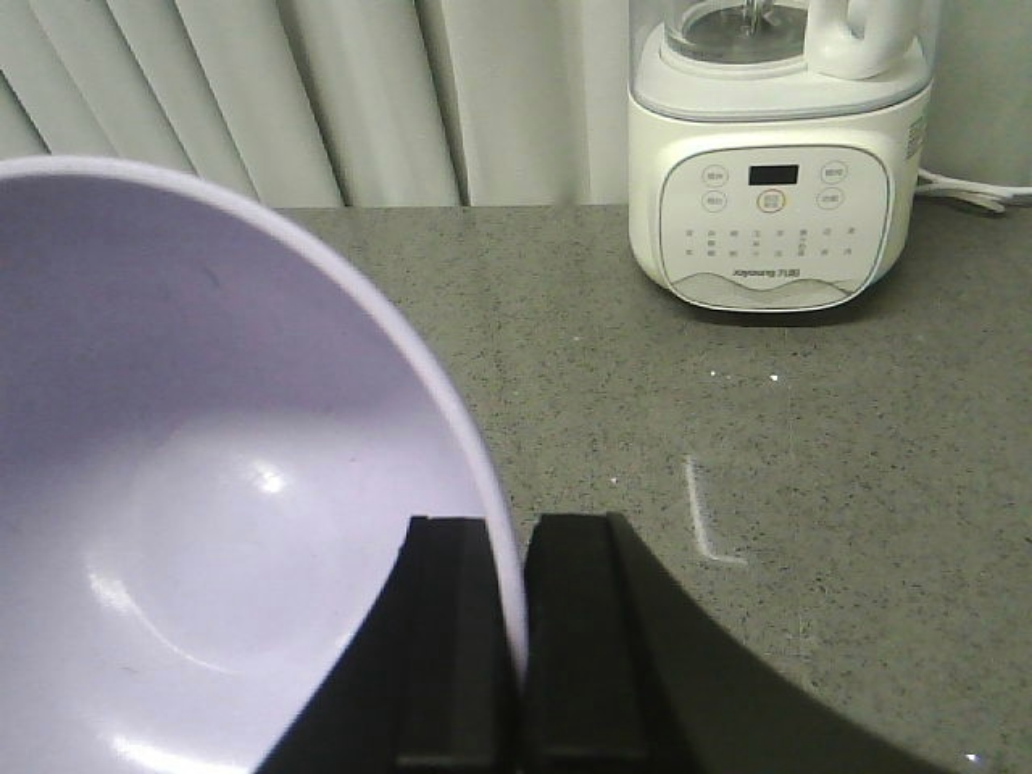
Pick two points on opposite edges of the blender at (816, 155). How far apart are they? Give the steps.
True size ~ 18.7 cm
Edge pixels: (629, 155), (918, 155)
Size in pixels = 918 - 629 = 289 px
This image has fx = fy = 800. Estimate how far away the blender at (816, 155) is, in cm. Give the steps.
Depth = focal length * true size / size in pixels = 800 * 18.7 / 289 = 51.8 cm
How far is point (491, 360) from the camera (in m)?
0.625
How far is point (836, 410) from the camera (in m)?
0.532
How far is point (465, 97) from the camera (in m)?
0.727
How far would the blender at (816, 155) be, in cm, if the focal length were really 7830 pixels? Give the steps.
Depth = focal length * true size / size in pixels = 7830 * 18.7 / 289 = 506.6 cm
